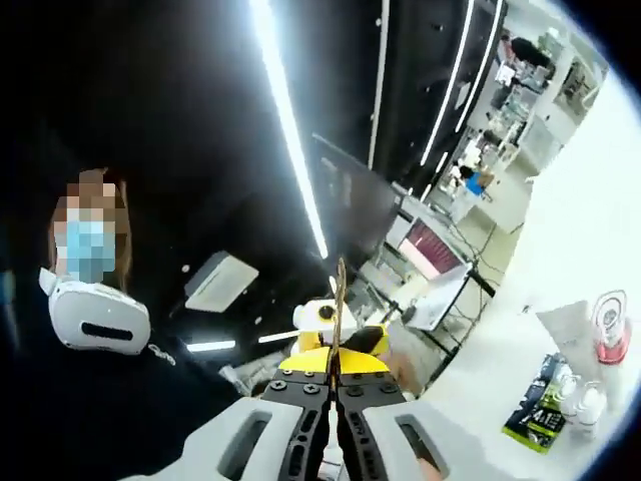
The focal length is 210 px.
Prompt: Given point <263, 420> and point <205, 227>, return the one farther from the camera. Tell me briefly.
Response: Ranking point <263, 420> and point <205, 227> by depth, the farther comes out as point <205, 227>.

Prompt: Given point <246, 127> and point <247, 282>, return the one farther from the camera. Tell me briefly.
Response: Ranking point <246, 127> and point <247, 282> by depth, the farther comes out as point <247, 282>.

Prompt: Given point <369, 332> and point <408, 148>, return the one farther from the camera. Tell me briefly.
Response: Ranking point <369, 332> and point <408, 148> by depth, the farther comes out as point <408, 148>.

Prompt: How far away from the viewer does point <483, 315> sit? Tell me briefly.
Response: Point <483, 315> sits 0.52 meters from the camera.

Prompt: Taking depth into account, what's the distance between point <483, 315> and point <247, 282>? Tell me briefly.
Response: The estimated distance from point <247, 282> to point <483, 315> is 3.16 meters.

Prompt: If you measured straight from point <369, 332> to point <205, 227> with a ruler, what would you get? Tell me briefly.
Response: The distance from point <369, 332> to point <205, 227> is 2.58 meters.

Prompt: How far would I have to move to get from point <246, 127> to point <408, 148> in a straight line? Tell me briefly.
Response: From point <246, 127> to point <408, 148> it is 3.72 meters.

